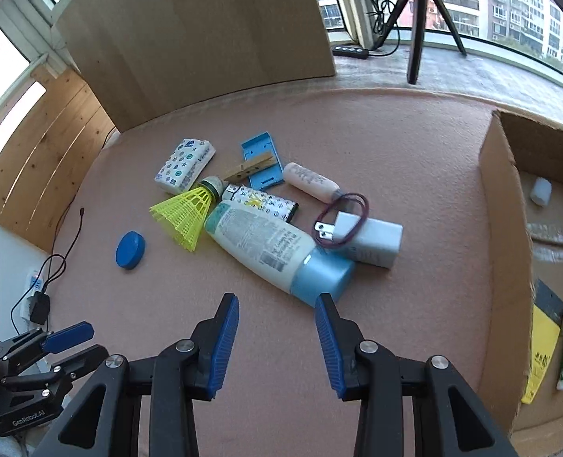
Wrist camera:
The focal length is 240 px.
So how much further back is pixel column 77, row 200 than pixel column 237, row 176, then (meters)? By about 0.196 m.
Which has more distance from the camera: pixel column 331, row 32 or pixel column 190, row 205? Pixel column 331, row 32 sits farther back.
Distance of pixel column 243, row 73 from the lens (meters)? Approximately 0.337 m.
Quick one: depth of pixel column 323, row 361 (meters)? Around 0.155 m.
